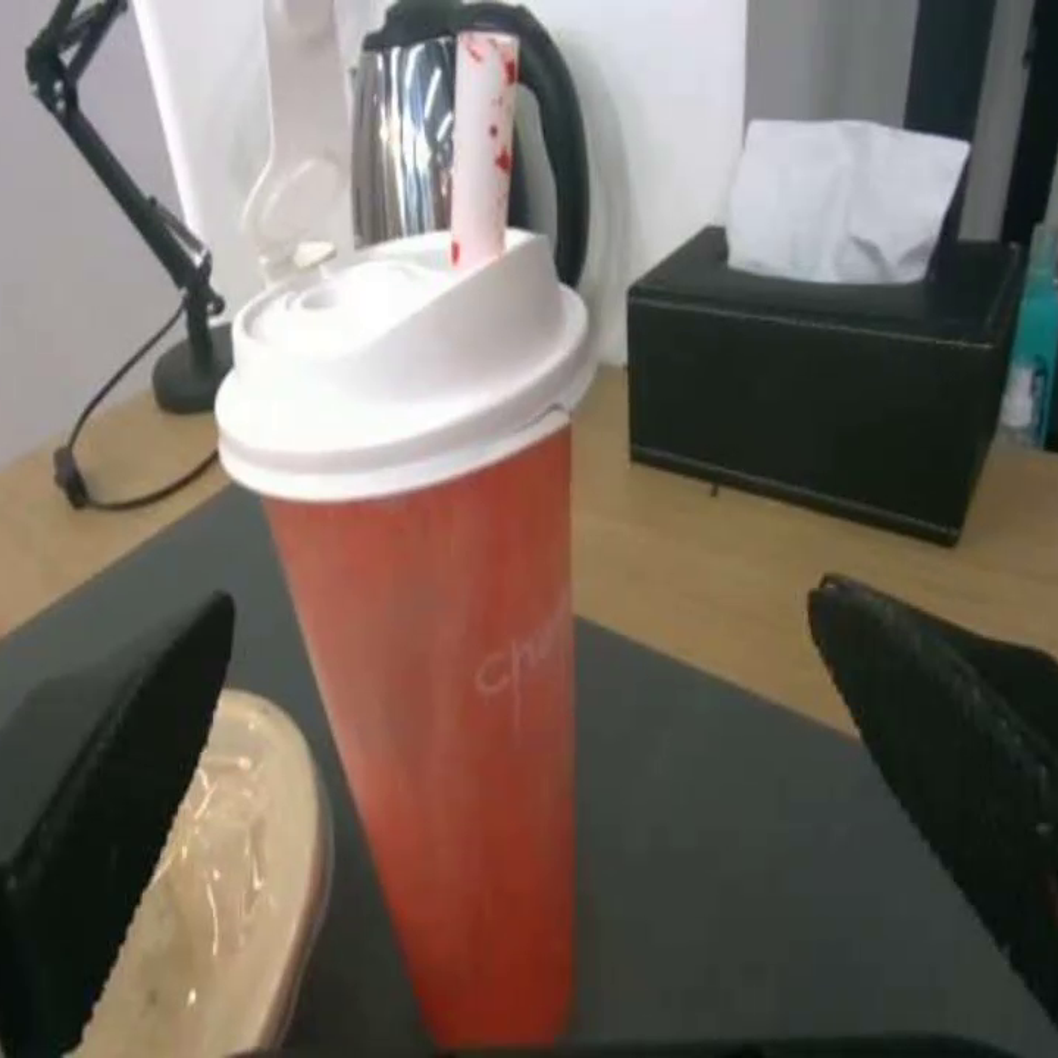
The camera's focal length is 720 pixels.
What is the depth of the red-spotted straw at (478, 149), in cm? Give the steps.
Real span ≈ 1.1 cm
Edge pixels: (454, 149), (511, 151)
Span in pixels = √((511 − 454)² + (151 − 149)²) = 57 px
Depth = focal length × real span / span in pixels = 720 × 1.1 / 57 = 13.9 cm
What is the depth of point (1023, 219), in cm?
93.6
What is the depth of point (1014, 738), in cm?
8.0
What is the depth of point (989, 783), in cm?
8.4
